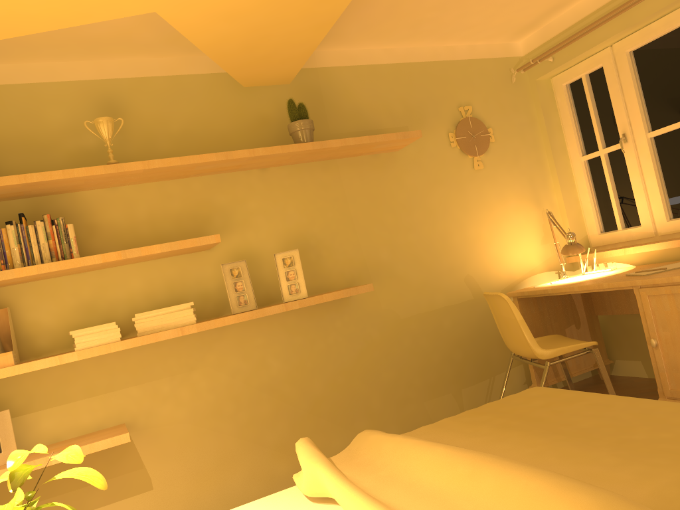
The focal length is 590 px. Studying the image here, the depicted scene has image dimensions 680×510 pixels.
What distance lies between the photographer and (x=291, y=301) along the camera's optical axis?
297 centimetres

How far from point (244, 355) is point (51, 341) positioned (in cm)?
94

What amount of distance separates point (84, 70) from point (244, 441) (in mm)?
2075

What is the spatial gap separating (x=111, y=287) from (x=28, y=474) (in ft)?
7.36

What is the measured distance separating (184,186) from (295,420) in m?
1.40

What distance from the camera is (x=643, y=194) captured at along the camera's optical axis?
12.0ft

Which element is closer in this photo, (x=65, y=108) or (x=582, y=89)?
(x=65, y=108)

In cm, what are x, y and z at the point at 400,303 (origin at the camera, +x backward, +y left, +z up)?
(-355, -36, -29)

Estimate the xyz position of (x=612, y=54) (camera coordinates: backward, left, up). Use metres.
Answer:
(-3.71, -1.72, 1.26)

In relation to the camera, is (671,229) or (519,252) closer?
(671,229)

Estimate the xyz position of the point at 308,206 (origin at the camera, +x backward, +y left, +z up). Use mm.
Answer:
(-3392, 182, 277)

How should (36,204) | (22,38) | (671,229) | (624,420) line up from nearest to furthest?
(624,420) → (22,38) → (36,204) → (671,229)

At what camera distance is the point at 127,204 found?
300 cm

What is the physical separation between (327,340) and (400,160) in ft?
3.98

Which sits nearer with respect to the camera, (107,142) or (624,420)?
(624,420)

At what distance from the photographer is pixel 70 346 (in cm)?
282

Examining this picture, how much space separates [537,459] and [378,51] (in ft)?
9.16

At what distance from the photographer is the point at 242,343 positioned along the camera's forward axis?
315cm

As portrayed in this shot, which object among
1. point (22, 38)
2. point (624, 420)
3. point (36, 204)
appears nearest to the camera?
point (624, 420)

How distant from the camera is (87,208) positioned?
9.59ft

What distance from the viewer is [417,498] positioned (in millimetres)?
1570

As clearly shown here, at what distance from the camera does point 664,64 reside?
3.43 m

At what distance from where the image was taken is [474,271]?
380cm
